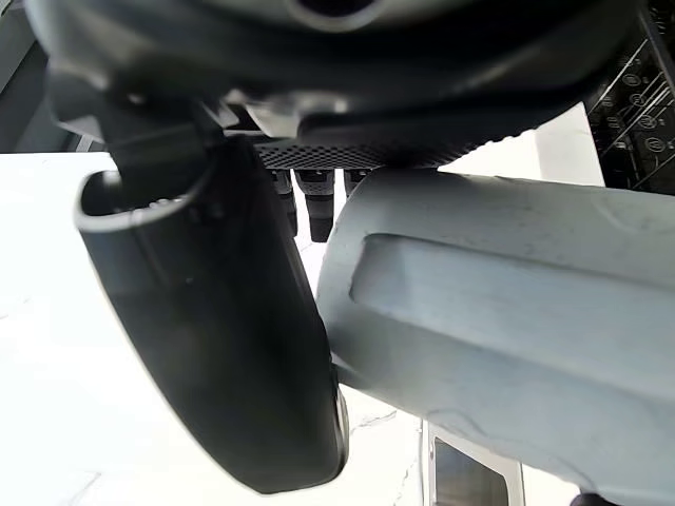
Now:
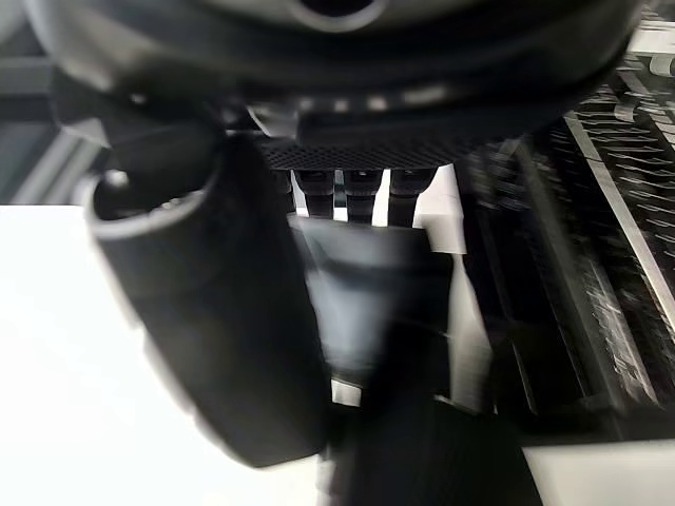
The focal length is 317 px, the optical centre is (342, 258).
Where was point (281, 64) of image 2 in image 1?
on the gripper
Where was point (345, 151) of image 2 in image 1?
on the gripper
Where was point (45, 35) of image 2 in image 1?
on the gripper
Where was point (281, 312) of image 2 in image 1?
on the gripper
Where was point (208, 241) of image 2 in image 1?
on the gripper
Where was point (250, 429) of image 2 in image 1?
on the gripper
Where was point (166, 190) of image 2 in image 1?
on the gripper
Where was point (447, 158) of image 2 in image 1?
on the gripper
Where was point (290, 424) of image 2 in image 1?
on the gripper
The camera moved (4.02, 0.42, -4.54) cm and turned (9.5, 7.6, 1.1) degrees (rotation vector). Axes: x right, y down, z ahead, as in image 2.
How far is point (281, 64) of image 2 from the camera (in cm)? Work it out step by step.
Match in image 1: it moves with the camera, so can't triangulate
Depth by eye ≈ 4.4 cm
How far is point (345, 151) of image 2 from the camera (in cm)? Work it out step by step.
Match in image 1: it moves with the camera, so can't triangulate
Depth by eye ≈ 6.9 cm
